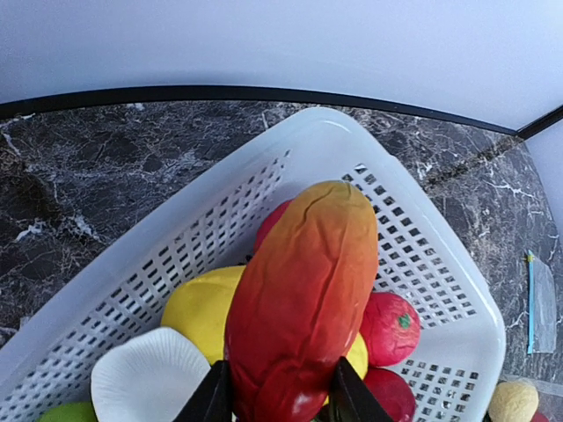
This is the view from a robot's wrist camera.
The photo places pixel (338, 28) at a depth of 0.274 m.
The z-distance from the camera to pixel (145, 301) is 0.160 m.
From the viewpoint of this photo, pixel (452, 181) is 0.399 m away.
From pixel (338, 28) to pixel (119, 89) it is 0.238 m.
When pixel (65, 72) and pixel (119, 89) are compared by distance to the camera, the closer is pixel (65, 72).
The actual distance between pixel (409, 296) and pixel (310, 54) is close to 0.271 m.
Looking at pixel (409, 296) and pixel (310, 54), what sits nearer the lens is pixel (409, 296).
The actual distance between pixel (65, 72) and pixel (452, 181) is close to 0.511 m.
